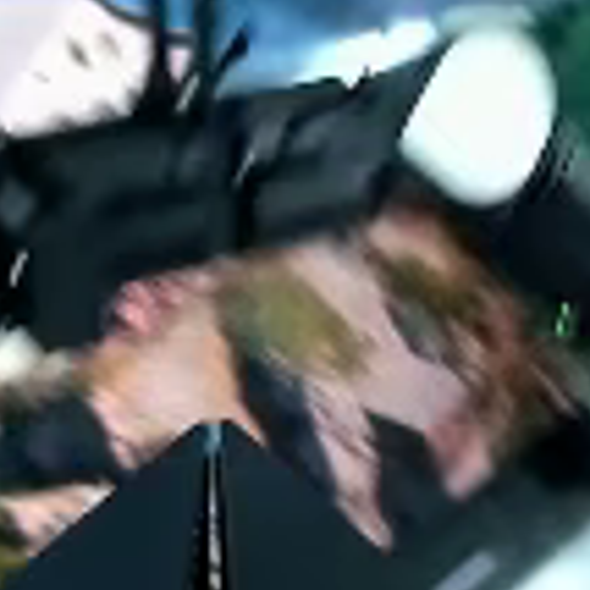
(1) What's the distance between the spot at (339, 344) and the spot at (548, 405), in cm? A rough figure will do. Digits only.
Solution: 20
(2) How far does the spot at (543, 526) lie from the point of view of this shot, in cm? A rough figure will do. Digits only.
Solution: 91
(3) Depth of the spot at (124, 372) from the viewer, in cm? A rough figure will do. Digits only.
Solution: 70
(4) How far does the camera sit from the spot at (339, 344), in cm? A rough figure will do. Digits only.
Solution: 82
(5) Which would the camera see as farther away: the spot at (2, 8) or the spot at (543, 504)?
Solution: spot at (543, 504)
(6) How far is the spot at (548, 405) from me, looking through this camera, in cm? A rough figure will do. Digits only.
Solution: 95
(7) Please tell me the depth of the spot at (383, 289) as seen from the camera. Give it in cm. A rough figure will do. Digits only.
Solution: 86
